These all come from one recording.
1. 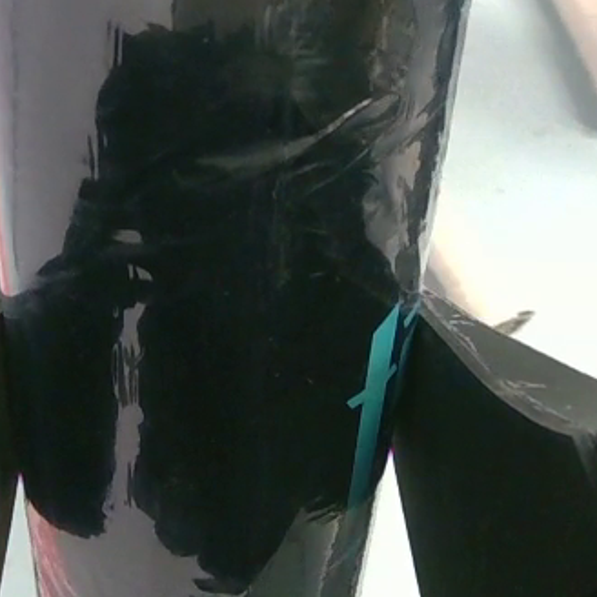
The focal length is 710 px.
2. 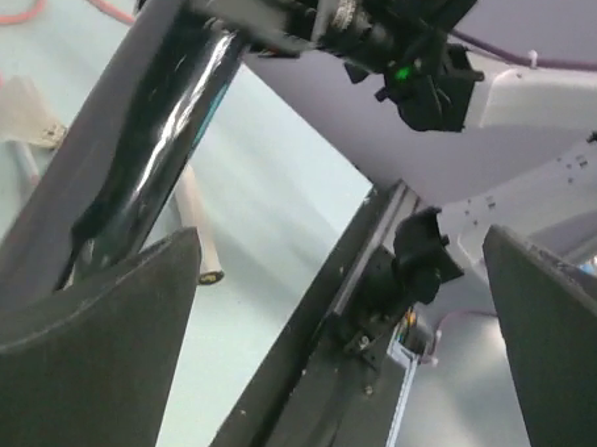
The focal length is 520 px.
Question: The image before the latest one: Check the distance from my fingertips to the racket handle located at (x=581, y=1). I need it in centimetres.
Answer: approximately 33.4 cm

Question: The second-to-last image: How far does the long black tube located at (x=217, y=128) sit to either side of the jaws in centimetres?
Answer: right by 0.1 cm

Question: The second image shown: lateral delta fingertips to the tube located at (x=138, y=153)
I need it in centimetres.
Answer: left by 11.3 cm

